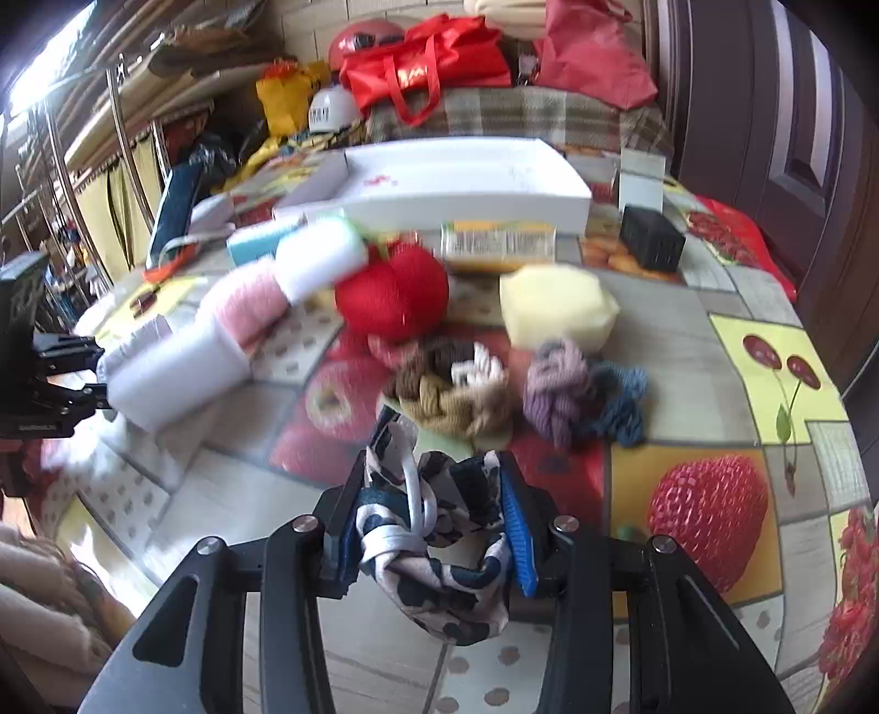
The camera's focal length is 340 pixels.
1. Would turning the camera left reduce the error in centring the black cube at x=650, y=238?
no
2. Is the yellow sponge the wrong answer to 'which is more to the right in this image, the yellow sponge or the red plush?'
no
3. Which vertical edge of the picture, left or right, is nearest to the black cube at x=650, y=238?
right
